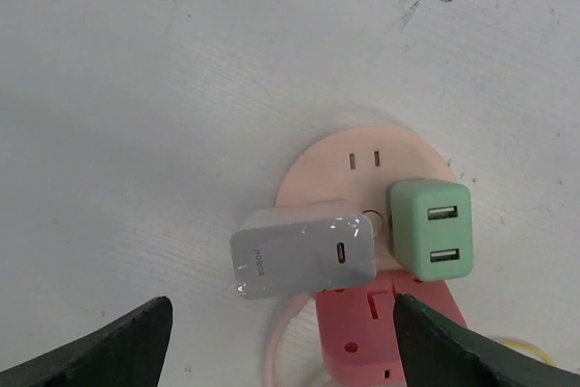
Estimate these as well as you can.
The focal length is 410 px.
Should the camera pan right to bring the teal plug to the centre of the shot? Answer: Yes.
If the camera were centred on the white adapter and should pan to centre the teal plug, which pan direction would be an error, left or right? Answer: Left.
